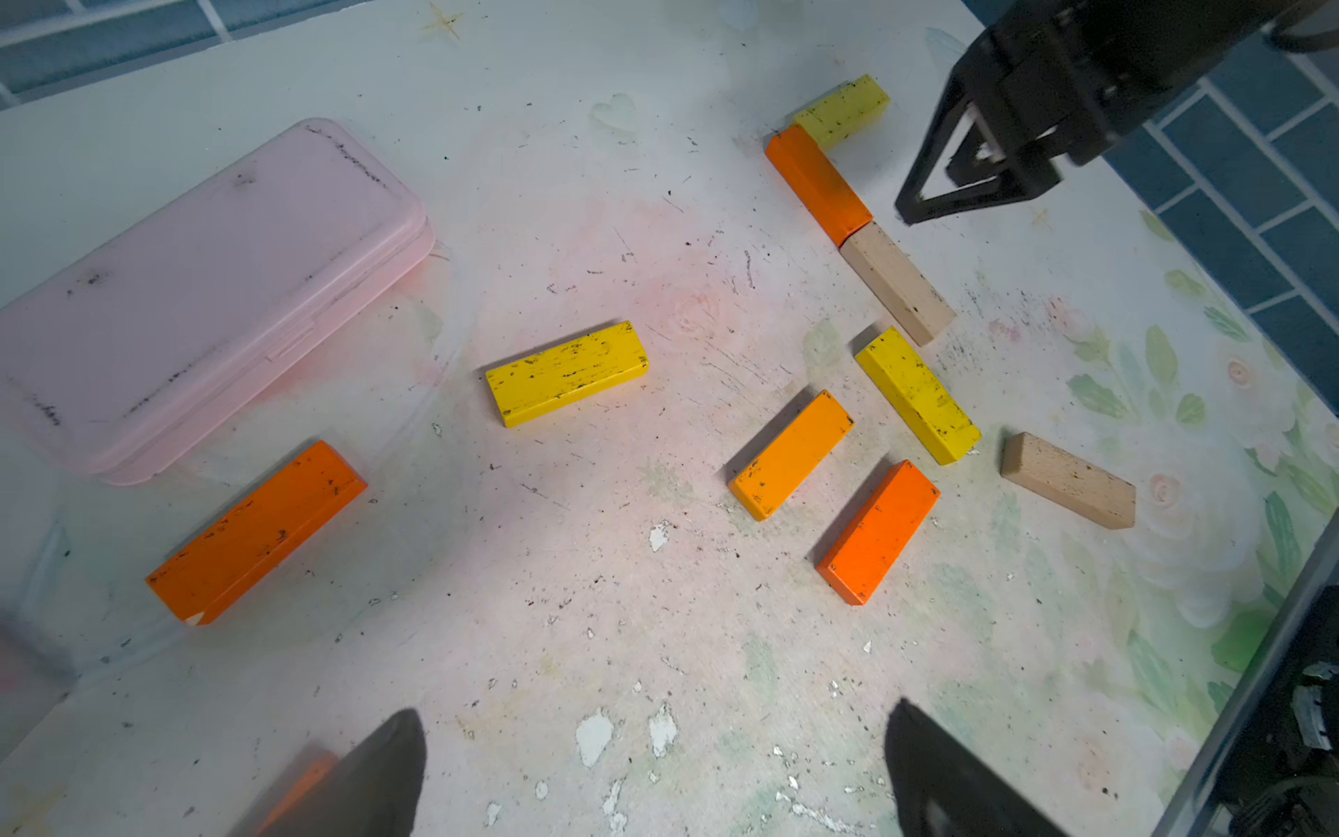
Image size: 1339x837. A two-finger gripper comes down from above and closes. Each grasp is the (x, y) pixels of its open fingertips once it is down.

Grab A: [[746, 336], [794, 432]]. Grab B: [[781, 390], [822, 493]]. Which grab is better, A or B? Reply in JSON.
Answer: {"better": "B", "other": "finger_hits_object"}

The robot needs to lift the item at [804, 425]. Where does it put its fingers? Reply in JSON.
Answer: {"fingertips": [[761, 423], [816, 488]]}

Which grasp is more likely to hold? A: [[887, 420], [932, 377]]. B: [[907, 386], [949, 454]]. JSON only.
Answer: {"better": "A", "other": "too_narrow"}

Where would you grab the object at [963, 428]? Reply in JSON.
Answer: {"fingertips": [[880, 430], [937, 368]]}

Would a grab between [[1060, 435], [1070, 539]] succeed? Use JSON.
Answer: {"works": true}

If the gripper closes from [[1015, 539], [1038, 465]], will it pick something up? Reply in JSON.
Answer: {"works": false, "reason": "finger_hits_object"}

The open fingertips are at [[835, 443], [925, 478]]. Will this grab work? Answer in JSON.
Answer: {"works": false, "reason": "slips"}

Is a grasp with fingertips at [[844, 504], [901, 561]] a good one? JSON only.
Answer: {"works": true}

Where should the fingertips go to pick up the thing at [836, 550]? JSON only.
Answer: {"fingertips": [[844, 498], [905, 564]]}

